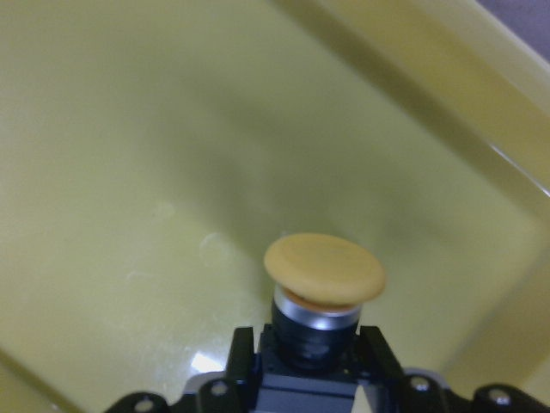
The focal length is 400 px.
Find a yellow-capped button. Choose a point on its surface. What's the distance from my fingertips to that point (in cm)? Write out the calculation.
Where the fingertips would meet: at (306, 350), depth ≈ 16.0 cm
Yellow-capped button: at (327, 270), depth ≈ 12.6 cm
Forward = object depth − fingertip depth = 12.6 − 16.0 = -3.4 cm
Right of the fingertips ≈ 0.4 cm
Down from the fingertips ≈ -3.7 cm
Straight-line distance = √(forward² + right² + down²) = √((-3.4)² + 0.4² + (-3.7)²) = 5.0 cm
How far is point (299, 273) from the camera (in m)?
0.12
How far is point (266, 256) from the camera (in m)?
0.14
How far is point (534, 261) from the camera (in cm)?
17.4
